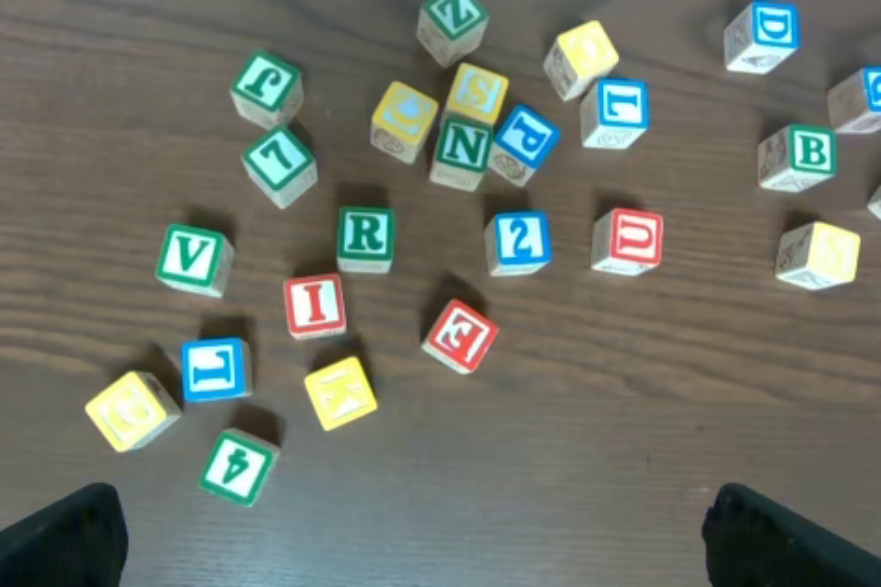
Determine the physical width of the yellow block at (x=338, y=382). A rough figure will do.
Roughly 3 cm.
